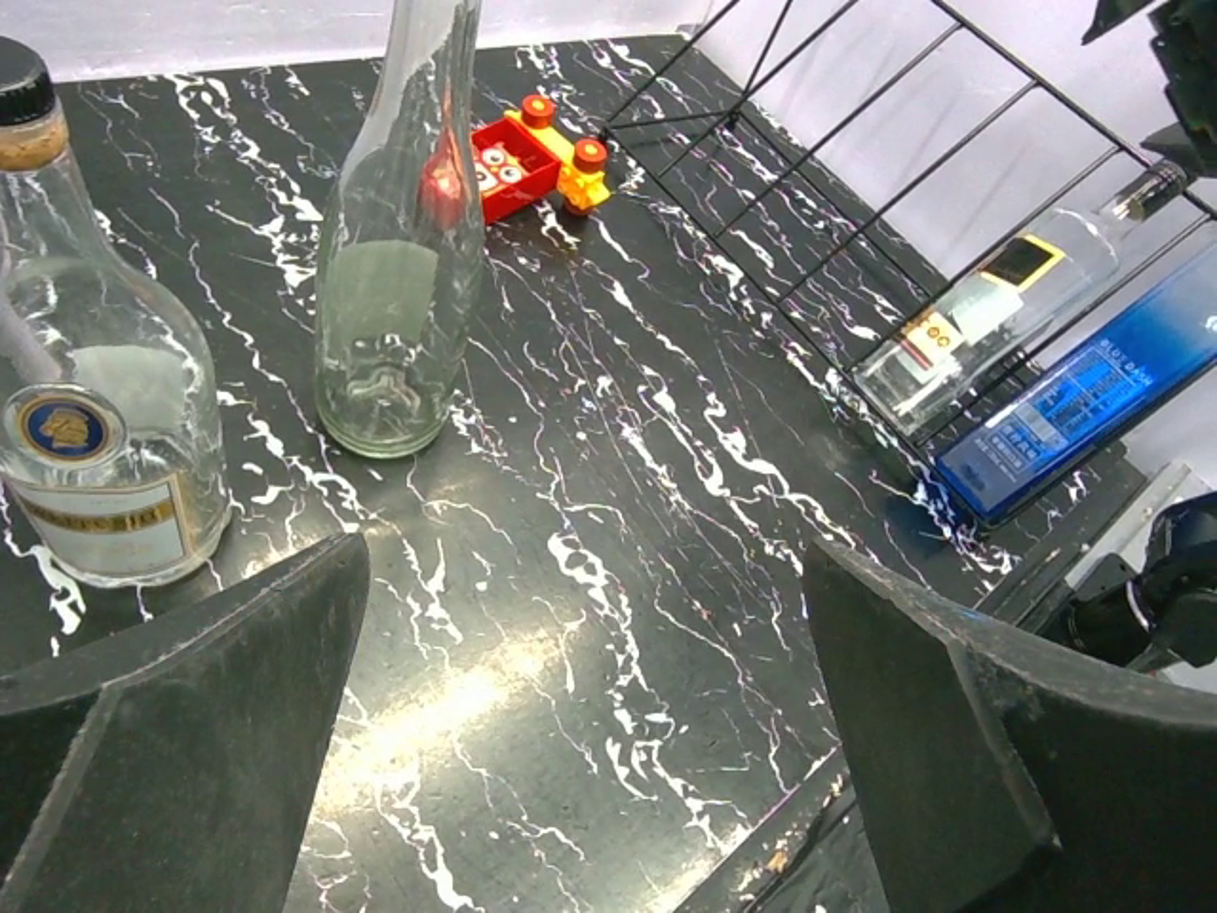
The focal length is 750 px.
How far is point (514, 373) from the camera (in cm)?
53.2
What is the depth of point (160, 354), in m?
0.282
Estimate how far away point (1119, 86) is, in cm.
63.0
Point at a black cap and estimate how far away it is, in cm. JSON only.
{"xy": [35, 96], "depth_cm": 20.5}
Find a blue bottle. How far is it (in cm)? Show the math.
Pixel: (1160, 343)
Edge pixels: (1072, 352), (1128, 426)
Size in the image = sqrt((1128 - 1072)**2 + (426 - 352)**2) = 93 px
True size ~ 6.4 cm
Depth = focal length * true size / size in the image = 750 * 6.4 / 93 = 51.6 cm
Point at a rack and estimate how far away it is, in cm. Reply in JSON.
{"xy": [927, 438], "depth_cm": 60.0}
